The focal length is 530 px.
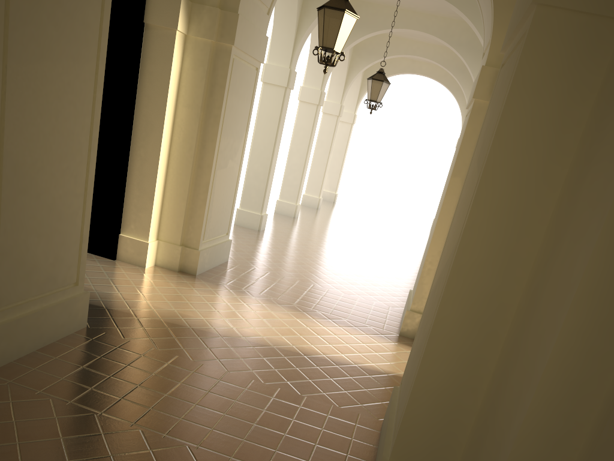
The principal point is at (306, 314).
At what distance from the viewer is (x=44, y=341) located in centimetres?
533

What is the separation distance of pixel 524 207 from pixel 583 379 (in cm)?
126

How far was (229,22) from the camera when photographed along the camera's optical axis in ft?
25.1

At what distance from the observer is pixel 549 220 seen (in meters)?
3.31

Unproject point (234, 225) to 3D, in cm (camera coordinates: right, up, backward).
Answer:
(-190, 230, -1369)

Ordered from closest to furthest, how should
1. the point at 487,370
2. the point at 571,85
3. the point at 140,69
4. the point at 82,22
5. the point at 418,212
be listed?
1. the point at 571,85
2. the point at 487,370
3. the point at 82,22
4. the point at 140,69
5. the point at 418,212

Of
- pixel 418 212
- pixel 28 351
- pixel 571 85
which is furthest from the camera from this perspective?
pixel 418 212

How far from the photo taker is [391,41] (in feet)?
62.0

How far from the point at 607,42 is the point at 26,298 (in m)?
4.99

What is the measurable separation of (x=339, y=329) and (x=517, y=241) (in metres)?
4.67

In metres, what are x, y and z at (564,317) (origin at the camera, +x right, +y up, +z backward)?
(1.23, -0.01, -2.51)

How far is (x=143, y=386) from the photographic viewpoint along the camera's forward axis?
5.05 metres

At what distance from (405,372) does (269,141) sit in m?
9.63

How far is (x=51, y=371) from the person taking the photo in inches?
194

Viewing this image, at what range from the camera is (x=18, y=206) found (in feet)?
14.9

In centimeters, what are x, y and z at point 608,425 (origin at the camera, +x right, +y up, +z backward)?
(135, -50, -235)

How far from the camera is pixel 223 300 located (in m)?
7.97

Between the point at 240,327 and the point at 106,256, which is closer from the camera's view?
the point at 240,327

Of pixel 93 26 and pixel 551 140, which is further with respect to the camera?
pixel 93 26

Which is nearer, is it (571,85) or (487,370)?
(571,85)

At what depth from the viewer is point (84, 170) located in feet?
17.3

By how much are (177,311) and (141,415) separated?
8.88 ft

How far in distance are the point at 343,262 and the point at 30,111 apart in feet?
28.8
